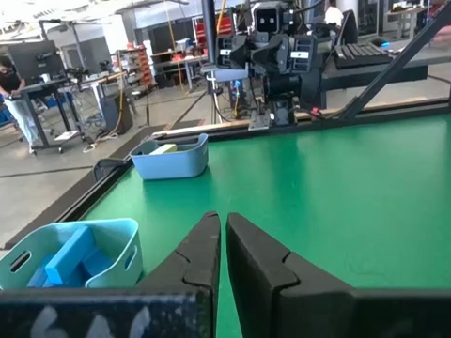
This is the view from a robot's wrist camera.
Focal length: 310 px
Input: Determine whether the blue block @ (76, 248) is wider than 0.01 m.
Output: Yep.
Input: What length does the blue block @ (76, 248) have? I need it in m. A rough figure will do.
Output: Approx. 0.07 m.
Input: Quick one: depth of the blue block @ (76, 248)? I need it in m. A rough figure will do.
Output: Approx. 0.34 m.
